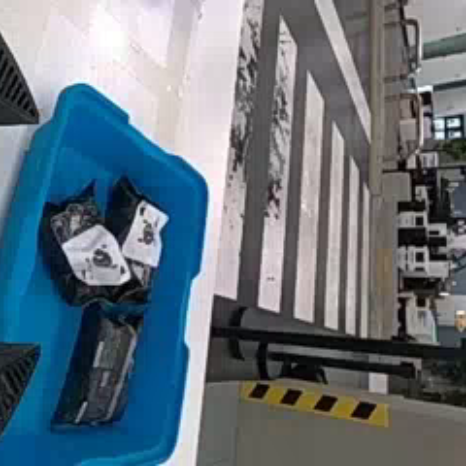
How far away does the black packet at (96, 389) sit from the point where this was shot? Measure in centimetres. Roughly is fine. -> 41 cm.
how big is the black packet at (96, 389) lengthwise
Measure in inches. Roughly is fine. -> My estimate is 4 in.
